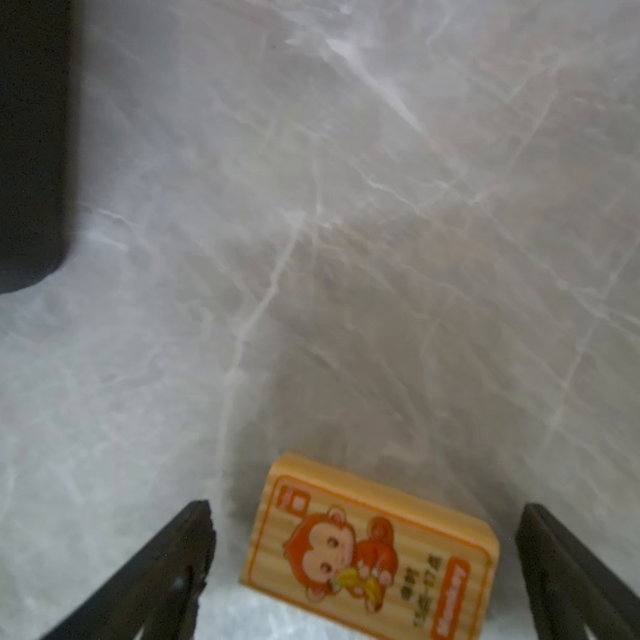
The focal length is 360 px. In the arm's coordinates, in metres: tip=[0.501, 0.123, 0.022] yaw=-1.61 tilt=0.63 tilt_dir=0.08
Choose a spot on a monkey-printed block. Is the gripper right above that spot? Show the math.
Monkey-printed block: at (373, 548)
Where the gripper would land: (368, 524)
Error right in the image ≈ 0.001 m
Error up in the image ≈ -0.003 m
Image right, in the arm's axes = (cos(yaw), sin(yaw)) = (cos(-1.61), sin(-1.61)) = (-0.039, -0.999)
Image up, in the arm's axes = (-sin(yaw), cos(yaw)) = (0.999, -0.039)
Move = error right × image right + error up × image up = 0.001 × (-0.039, -0.999) + (-0.003) × (0.999, -0.039) = (-0.003, -0.001) m
Goal = tip + move = (0.501, 0.123) + (-0.003, -0.001) = (0.498, 0.122) m
Length of the move = √((-0.003)² + (-0.001)²) = 0.003 m
Lined up (within 0.02 m)? 0.003 < 0.02, so yes
